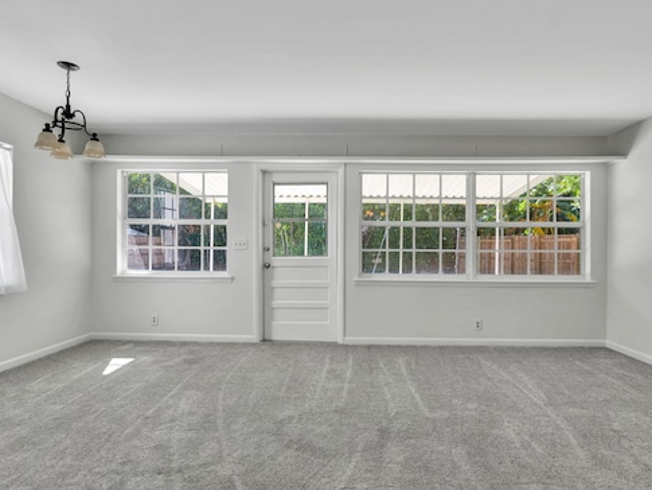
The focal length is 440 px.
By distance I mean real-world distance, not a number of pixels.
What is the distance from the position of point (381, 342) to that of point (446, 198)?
1.95 metres

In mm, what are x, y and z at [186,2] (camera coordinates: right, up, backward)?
(-782, 1364, -2558)

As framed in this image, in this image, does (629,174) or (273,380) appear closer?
(273,380)

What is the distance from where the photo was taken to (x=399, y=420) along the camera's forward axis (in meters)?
2.86

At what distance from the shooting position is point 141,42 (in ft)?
10.1

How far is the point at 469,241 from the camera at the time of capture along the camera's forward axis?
532 centimetres

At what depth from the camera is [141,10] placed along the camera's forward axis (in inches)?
105

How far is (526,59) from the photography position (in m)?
3.16

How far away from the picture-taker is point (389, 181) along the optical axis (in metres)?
5.42

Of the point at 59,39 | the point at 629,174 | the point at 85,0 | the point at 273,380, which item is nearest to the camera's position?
the point at 85,0

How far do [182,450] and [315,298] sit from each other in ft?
10.1

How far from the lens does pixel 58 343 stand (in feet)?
16.1

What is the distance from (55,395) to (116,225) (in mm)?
2546

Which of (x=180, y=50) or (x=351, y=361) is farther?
(x=351, y=361)

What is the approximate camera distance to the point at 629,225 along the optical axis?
15.1ft

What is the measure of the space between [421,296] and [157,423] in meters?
3.28

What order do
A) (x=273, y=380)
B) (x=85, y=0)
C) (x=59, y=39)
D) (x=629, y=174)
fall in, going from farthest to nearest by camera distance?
(x=629, y=174)
(x=273, y=380)
(x=59, y=39)
(x=85, y=0)

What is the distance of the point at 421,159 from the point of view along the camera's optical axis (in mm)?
5023

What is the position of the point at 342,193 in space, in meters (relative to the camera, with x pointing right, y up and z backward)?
(0.20, 0.62, -5.30)

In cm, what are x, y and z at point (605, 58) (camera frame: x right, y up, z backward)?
(202, 134, -310)

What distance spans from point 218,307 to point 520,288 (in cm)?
367

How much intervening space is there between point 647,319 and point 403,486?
147 inches

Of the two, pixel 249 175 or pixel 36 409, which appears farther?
pixel 249 175
